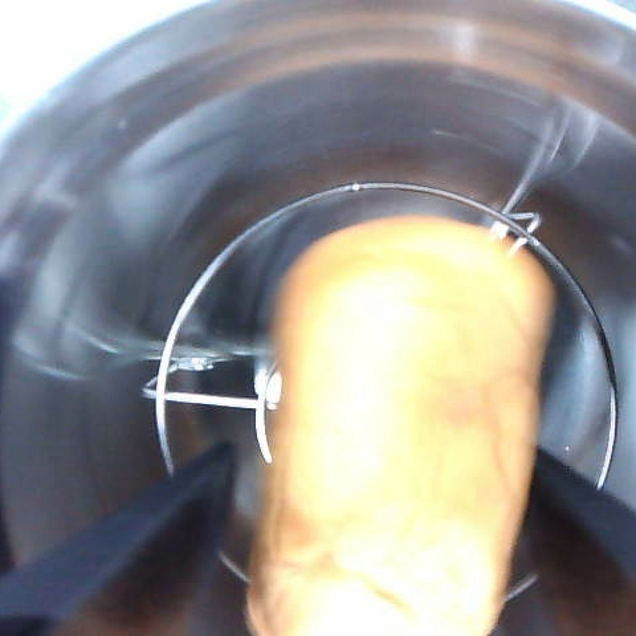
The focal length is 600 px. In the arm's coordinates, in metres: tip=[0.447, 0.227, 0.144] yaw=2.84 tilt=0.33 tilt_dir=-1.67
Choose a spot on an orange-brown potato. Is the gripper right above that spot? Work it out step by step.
Orange-brown potato: pixel (402, 424)
Going straight down, the gripper lands at: (377, 459)
Error right in the picture ~ 0.006 m
Error up in the picture ~ 0.015 m
Picture right, in the arm's axes = (cos(yaw), sin(yaw)) = (cos(2.84), sin(2.84)) = (-0.955, 0.297)
Picture up, in the arm's axes = (-sin(yaw), cos(yaw)) = (-0.297, -0.955)
Move = error right * picture right + error up * picture up = 0.006 * (-0.955, 0.297) + 0.015 * (-0.297, -0.955) = (-0.010, -0.013) m
Goal = tip + move = (0.447, 0.227) + (-0.010, -0.013) = (0.437, 0.214) m
Distance to move = sqrt((-0.010)**2 + (-0.013)**2) = 0.016 m
Lined up (within 0.02 m)? 0.016 < 0.02, so yes
